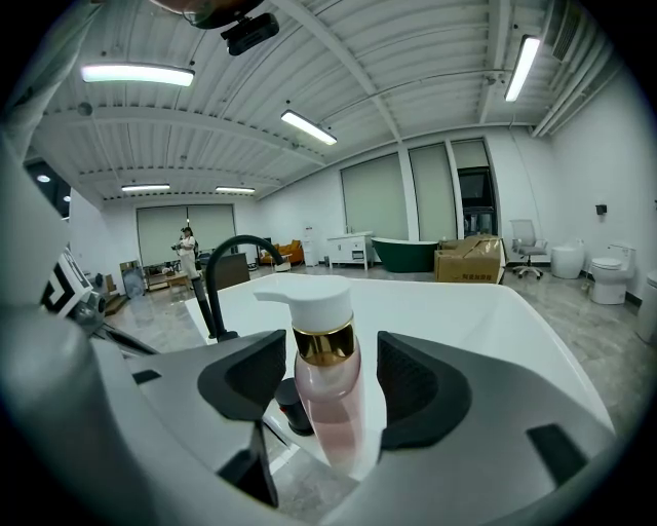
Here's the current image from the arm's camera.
Can you tell how far point x=427, y=183 is from the camera? [meters] Just the number. 2.73
Depth-wise, point x=244, y=192 or point x=368, y=182: which comes first? point x=368, y=182
If you measured from the camera, would point x=214, y=234 or point x=458, y=158 be closer? point x=458, y=158
Which object has the greater depth, point x=399, y=196 or point x=423, y=264? point x=399, y=196
How long would a straight line from point x=423, y=264 to point x=244, y=192 be? [meters] Just the number. 6.12
